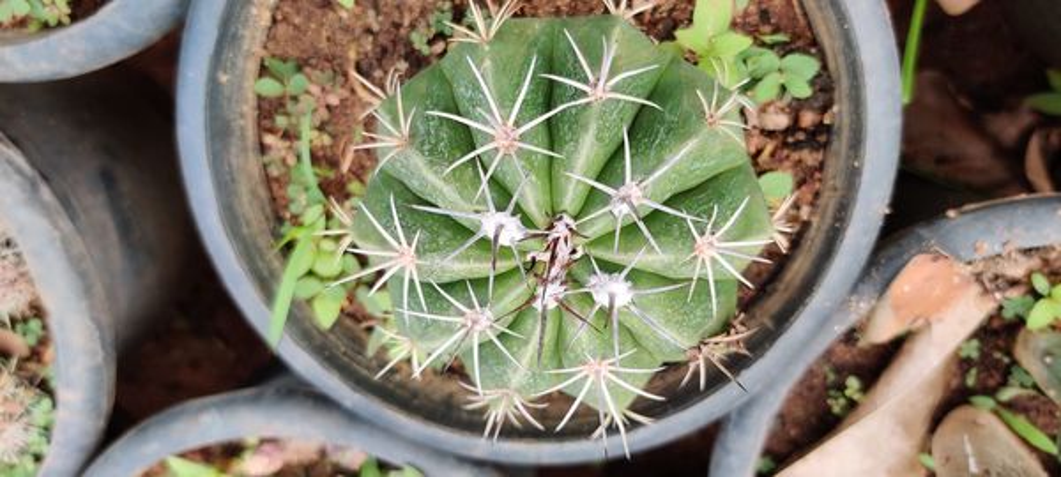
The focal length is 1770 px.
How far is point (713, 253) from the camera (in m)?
0.392
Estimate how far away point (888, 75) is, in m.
0.441
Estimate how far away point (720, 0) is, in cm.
43.6
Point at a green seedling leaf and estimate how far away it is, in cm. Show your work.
Position in the image: (289, 285)
Opposite edges: (269, 343), (308, 235)
Apparent span = sqrt((308 - 269)^2 + (343 - 235)^2) = 115 px
Actual span ≈ 3.0 cm
Distance from the camera = focal length * actual span / apparent span = 1770 * 3.0 / 115 = 46.2 cm
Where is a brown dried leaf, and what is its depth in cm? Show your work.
Position in the image: (918, 297)
Opposite edges: (862, 338), (964, 265)
Apparent span = sqrt((964 - 862)^2 + (338 - 265)^2) = 125 px
Actual span ≈ 3.3 cm
Distance from the camera = focal length * actual span / apparent span = 1770 * 3.3 / 125 = 46.7 cm
